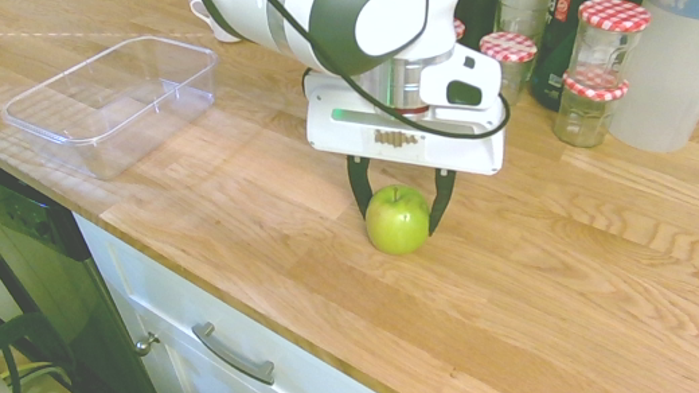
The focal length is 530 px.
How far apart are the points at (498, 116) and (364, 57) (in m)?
0.160
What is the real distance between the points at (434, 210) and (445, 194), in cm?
2.6
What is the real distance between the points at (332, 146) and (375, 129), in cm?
5.3
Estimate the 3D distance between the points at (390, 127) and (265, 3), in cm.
18.5
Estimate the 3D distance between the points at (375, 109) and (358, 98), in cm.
2.0
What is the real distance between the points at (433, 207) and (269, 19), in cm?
27.7
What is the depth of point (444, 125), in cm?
50.0
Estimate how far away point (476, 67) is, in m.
0.471
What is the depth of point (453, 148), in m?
0.507
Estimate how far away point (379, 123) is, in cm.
51.9
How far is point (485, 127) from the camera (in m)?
0.481
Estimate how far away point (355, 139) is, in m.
0.536
